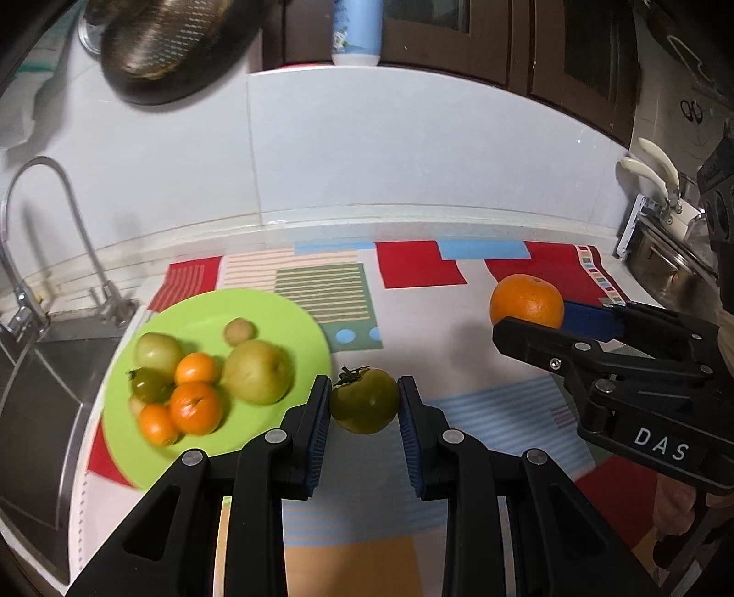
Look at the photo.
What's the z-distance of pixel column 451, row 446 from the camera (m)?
Approximately 0.073 m.
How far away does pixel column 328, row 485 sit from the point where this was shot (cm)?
16.2 cm, roughly.
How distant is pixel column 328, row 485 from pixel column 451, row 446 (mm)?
Estimated: 126 mm.
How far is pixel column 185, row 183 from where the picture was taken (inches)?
It's 11.3 in away.
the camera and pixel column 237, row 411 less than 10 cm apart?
No
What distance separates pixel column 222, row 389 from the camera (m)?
Pixel column 222, row 389 sits about 0.207 m away.
